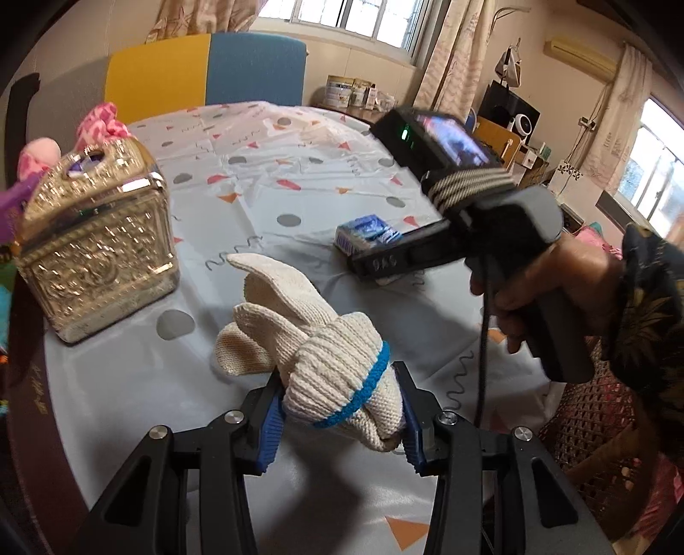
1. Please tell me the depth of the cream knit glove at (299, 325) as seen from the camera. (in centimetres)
11.1
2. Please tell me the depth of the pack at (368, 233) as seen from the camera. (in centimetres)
24.7
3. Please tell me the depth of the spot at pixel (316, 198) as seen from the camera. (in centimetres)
33.3
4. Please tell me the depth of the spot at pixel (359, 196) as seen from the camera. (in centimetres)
36.6
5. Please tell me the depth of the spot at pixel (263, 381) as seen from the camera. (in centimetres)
15.2
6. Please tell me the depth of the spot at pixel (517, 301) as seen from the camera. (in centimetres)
13.2
